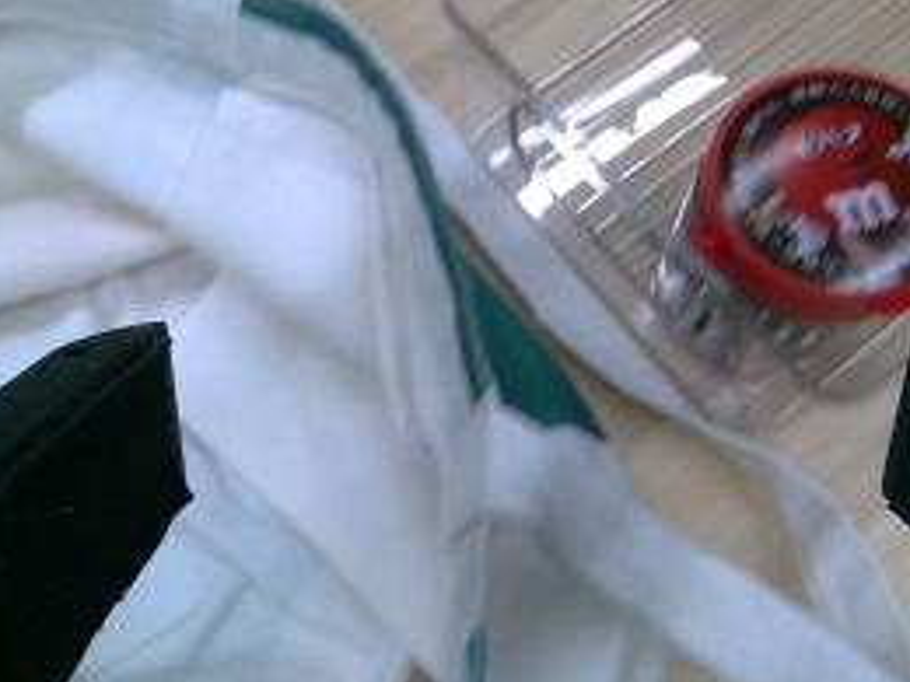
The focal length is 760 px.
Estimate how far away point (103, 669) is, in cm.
23.6
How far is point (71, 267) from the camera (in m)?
0.26
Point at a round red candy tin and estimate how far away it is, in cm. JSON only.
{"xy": [831, 197], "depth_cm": 18.8}
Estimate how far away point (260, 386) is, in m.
0.26
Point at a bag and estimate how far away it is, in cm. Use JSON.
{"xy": [64, 152], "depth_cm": 24.7}
